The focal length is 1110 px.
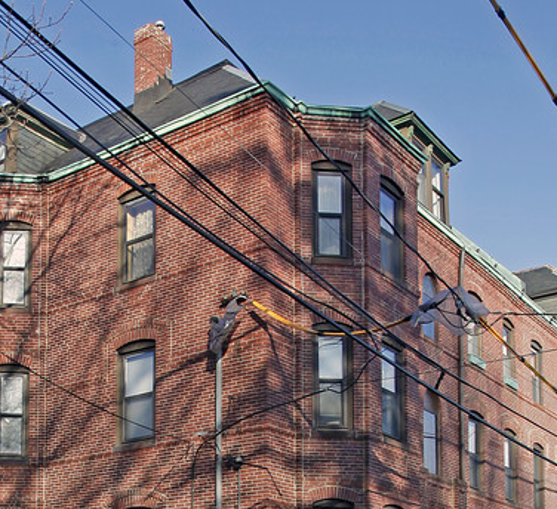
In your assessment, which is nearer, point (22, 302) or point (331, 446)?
point (331, 446)

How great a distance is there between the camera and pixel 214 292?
66.3ft

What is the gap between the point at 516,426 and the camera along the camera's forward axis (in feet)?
97.6

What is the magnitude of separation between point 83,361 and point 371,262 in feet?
20.3

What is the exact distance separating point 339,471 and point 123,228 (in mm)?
6770

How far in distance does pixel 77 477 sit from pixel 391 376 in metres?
6.52

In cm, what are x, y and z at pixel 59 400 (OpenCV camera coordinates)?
(-451, 300, 2255)

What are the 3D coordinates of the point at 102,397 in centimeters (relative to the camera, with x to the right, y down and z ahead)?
(-347, 282, 2160)

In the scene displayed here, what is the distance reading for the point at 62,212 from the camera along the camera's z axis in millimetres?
23679

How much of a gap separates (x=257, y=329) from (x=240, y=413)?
150cm

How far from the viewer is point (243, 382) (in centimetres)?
1931

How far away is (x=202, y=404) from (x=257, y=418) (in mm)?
1411

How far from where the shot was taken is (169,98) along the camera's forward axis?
2448 centimetres

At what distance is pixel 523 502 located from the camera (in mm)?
29514

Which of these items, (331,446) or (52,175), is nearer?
(331,446)

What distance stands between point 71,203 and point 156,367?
467cm

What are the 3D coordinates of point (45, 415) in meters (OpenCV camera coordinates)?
(-4.86, 3.34, 22.71)

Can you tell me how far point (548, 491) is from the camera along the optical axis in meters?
32.2

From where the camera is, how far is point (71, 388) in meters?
22.3

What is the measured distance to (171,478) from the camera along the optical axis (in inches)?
784
